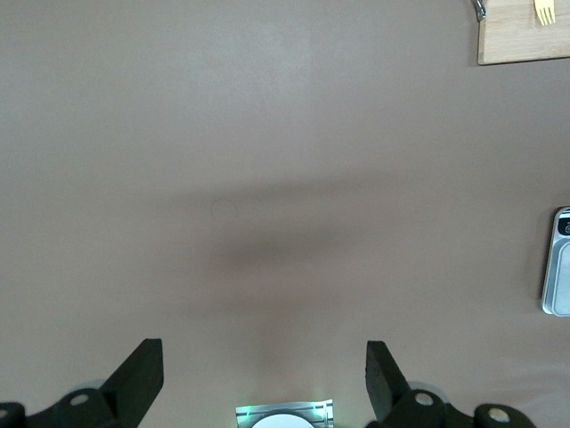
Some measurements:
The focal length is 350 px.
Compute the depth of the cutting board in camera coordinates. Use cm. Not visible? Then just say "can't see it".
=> 50.5
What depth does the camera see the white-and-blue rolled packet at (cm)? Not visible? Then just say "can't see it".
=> can't see it
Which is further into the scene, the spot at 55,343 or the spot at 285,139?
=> spot at 55,343
